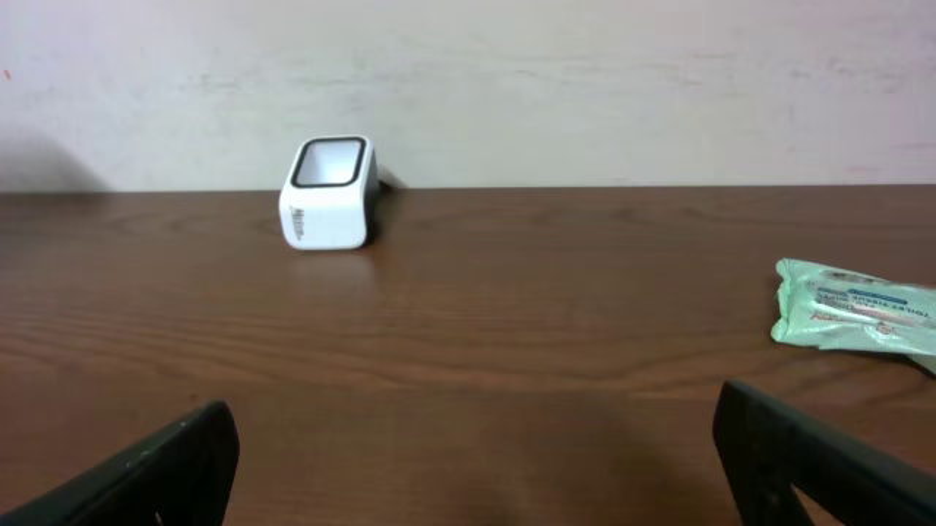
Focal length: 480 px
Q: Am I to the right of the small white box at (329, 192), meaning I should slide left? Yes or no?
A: Yes
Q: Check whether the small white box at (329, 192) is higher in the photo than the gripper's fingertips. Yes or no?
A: Yes.
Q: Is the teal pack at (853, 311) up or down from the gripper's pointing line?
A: To aim directly at the teal pack at (853, 311), the end effector must shift, in its own frame, down.
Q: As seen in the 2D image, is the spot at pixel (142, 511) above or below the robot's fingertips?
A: The spot at pixel (142, 511) appears below the robot's fingertips in the 2D image.
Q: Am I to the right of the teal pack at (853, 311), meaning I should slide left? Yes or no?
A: No
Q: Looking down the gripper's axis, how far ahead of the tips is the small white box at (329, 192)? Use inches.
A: 14.8 inches along the approach axis.
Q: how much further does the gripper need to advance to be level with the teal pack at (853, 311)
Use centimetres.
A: Roughly 20.8 centimetres.
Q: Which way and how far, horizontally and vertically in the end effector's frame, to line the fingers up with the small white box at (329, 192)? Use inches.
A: It's 5.2 inches left and 2.3 inches down in the gripper's frame.
